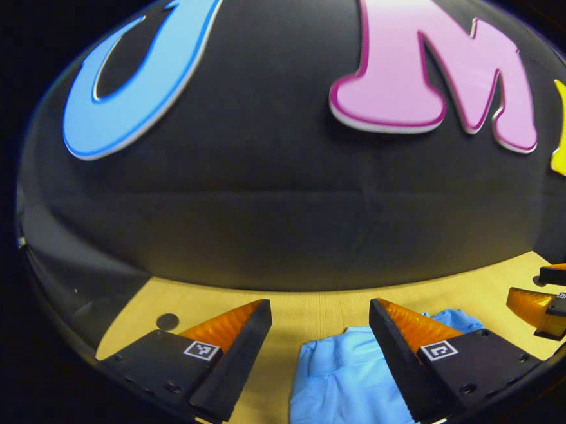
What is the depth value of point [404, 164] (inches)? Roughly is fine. About 7in from the camera.
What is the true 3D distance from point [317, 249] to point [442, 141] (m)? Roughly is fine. I'd say 0.20m.
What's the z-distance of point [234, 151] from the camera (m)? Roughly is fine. That's 0.18m.
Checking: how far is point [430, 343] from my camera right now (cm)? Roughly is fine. 6cm.
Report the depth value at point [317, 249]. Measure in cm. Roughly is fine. Depth: 25cm.
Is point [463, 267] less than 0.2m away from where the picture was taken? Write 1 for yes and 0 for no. 0
